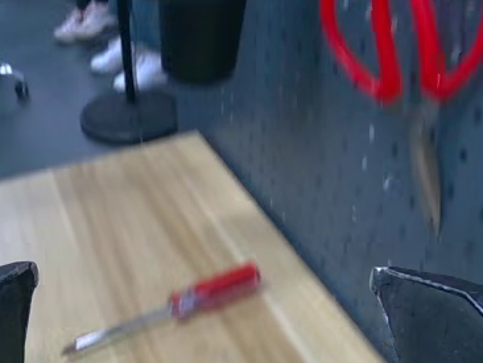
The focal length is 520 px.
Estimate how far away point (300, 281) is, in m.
0.46
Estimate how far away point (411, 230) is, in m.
0.34
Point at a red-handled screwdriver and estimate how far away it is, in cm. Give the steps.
Location: (211, 293)
Endpoints: (64, 350), (259, 274)
Size in the image = √((259 − 64)² + (350 − 274)²) = 209 px
True size ≈ 17.8 cm
Distance from the camera = focal length × true size / size in the image = 520 × 17.8 / 209 = 44.3 cm
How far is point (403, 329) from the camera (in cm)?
9.5
